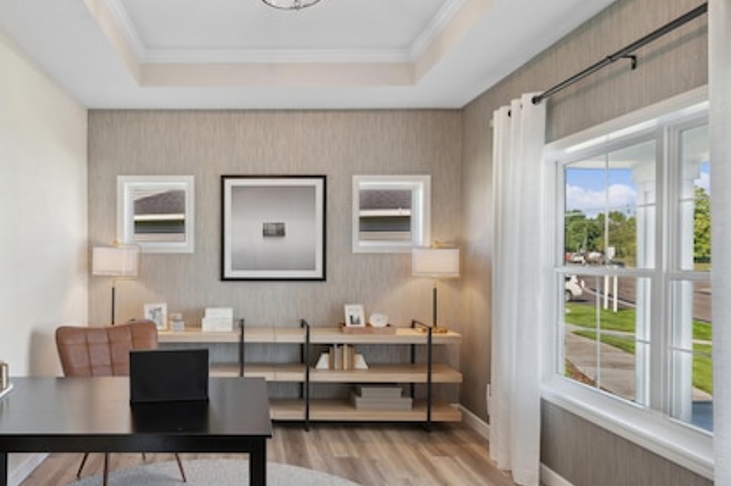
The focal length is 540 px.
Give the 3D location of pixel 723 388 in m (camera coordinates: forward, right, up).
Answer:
(1.97, 1.21, -0.51)

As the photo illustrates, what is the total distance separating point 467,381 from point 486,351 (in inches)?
19.0

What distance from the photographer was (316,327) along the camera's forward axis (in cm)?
440

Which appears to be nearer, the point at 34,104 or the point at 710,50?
the point at 710,50

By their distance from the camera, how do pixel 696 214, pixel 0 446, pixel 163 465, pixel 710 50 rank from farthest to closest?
pixel 163 465
pixel 696 214
pixel 710 50
pixel 0 446

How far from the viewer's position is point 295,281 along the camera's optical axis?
174 inches

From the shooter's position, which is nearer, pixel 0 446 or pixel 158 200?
pixel 0 446

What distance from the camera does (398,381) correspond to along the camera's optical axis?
13.4 feet

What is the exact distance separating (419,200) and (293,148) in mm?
1142

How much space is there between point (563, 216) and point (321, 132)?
2022 millimetres

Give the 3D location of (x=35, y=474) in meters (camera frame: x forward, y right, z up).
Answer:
(2.98, -2.00, -1.40)

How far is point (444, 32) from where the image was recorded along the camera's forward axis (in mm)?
3441

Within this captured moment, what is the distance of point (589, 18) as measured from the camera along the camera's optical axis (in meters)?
2.93

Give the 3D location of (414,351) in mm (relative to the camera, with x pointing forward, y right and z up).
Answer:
(4455, 387, -903)

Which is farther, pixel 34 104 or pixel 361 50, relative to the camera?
pixel 361 50

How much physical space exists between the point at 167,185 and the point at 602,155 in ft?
10.4

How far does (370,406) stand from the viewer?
412 cm

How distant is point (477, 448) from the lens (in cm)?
383

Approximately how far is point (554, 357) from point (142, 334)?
2635 mm

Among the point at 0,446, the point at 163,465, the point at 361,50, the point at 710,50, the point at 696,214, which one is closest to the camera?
the point at 0,446

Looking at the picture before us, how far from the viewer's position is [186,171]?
4.31 meters

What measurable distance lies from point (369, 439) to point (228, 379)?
167 centimetres

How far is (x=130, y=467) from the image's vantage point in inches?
121
